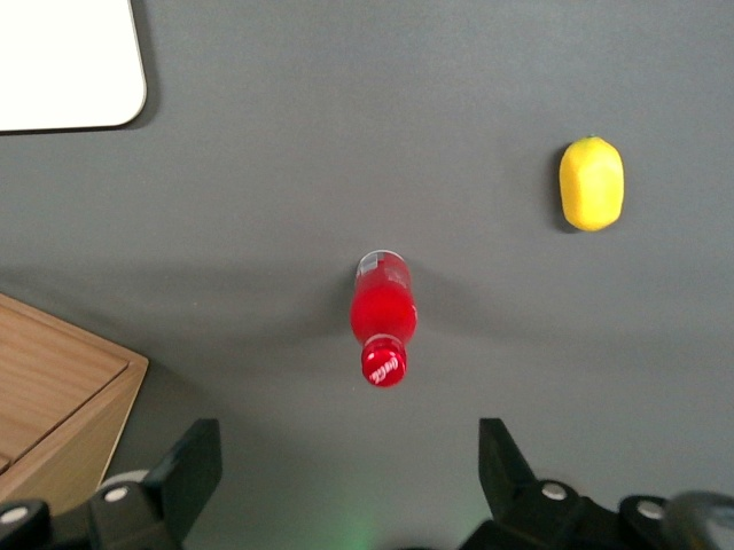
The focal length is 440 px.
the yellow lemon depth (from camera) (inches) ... 14.5
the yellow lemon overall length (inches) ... 3.2
